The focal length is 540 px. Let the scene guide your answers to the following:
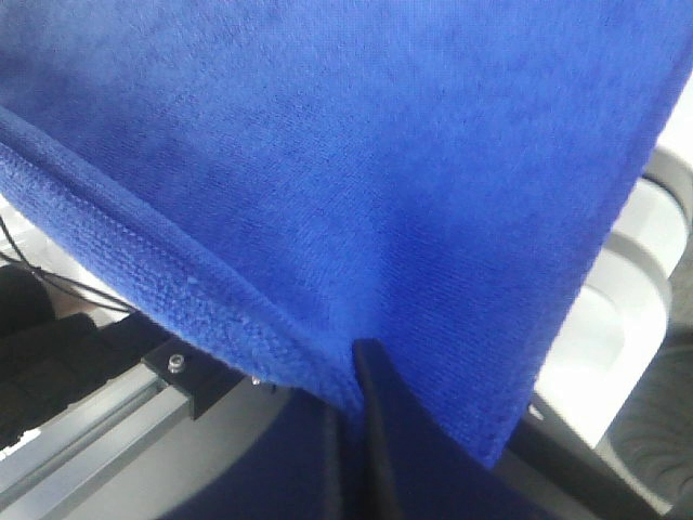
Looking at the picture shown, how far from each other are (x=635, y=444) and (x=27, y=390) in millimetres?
1143

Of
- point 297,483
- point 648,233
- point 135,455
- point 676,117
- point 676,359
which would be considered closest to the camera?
point 297,483

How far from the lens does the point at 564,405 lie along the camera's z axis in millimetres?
466

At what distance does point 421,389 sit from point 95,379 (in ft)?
1.15

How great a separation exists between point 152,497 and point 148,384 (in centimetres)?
6.3

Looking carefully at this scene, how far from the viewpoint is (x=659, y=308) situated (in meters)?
0.41

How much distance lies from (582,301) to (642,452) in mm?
900

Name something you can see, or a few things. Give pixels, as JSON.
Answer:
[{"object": "towel", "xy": [347, 164]}]

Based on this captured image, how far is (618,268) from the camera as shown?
0.42 m

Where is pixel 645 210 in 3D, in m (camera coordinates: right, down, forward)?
(0.284, -0.029, 0.520)

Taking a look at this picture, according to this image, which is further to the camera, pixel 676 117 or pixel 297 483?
pixel 676 117

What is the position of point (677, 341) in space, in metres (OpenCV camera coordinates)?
(0.607, 0.185, 1.004)

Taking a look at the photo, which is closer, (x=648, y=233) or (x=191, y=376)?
(x=191, y=376)

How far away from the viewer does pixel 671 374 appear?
3.367 feet

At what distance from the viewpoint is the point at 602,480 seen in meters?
0.30

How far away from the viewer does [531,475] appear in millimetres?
308

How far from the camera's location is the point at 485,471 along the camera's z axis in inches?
2.78

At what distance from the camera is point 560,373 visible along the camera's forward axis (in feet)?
1.50
